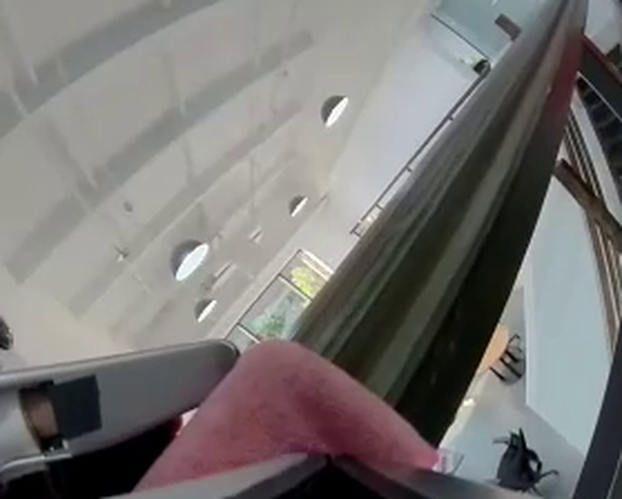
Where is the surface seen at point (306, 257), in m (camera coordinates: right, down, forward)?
(-0.083, 0.142, 6.337)

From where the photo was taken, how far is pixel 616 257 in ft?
7.10

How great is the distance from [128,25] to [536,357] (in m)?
3.76

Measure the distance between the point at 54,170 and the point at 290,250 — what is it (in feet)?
13.41

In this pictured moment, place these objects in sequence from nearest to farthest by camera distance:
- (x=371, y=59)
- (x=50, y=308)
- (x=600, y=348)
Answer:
(x=600, y=348) → (x=50, y=308) → (x=371, y=59)

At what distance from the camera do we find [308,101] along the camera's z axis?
17.489 feet

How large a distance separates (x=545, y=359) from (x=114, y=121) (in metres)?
3.87

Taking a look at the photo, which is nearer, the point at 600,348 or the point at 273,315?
the point at 600,348

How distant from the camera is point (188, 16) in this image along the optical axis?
8.984 feet

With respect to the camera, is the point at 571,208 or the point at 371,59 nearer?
the point at 571,208

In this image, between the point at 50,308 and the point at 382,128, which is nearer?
the point at 50,308

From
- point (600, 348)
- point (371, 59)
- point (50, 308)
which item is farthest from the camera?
point (371, 59)

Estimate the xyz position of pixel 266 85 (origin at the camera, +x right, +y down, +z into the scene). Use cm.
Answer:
(-59.5, -217.5, 432.0)

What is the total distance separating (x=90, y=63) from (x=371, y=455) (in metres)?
3.21

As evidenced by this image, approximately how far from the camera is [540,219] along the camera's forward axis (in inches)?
83.03

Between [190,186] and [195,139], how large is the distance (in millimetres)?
707

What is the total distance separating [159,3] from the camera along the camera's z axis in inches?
95.33

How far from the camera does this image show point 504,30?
3117 mm

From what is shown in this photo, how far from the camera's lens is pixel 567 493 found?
2176mm

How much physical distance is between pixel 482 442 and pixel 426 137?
4.39 meters

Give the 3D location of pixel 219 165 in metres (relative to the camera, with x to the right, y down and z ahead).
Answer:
(-1.270, -1.178, 4.649)

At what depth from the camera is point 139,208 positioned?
12.463 feet

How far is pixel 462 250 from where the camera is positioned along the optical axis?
0.450 feet
